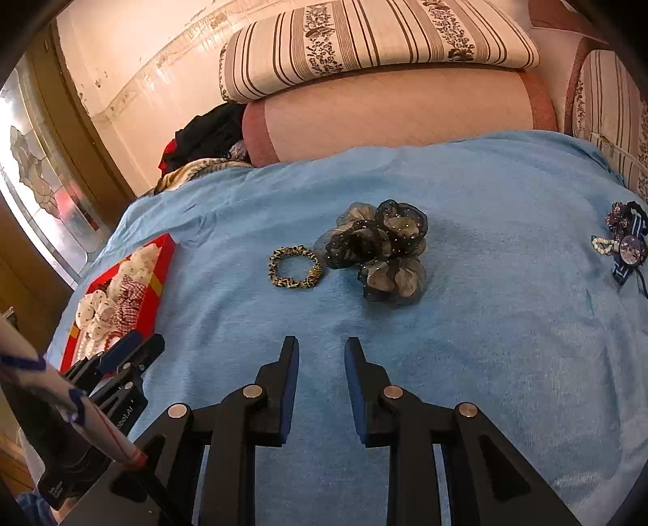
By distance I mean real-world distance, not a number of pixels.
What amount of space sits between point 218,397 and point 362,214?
207 millimetres

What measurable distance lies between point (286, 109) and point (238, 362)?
0.529 meters

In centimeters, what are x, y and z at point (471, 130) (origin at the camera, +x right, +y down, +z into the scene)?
(32.0, -31.5, 38.3)

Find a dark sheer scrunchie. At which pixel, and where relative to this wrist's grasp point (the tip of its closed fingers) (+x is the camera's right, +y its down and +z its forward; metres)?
[379,253], offset (0.044, -0.056, 0.056)

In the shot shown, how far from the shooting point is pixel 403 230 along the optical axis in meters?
0.189

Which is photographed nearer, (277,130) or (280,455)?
(280,455)

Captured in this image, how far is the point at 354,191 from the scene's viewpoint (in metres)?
0.330

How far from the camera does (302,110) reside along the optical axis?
45.8 cm

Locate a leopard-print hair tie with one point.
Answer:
(295,268)

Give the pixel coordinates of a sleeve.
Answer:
[61, 397]

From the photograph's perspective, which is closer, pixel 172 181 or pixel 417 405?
pixel 417 405

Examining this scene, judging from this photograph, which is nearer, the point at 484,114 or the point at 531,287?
the point at 531,287

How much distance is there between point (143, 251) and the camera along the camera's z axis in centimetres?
34.7

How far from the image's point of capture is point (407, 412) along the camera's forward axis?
2.66 inches

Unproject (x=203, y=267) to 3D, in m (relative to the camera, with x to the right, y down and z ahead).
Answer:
(-0.160, -0.017, 0.316)

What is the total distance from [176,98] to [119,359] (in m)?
1.023

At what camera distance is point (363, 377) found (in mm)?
90

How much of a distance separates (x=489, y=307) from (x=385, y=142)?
428mm

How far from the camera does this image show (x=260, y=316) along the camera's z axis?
0.781ft

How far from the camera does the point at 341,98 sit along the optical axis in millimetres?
423
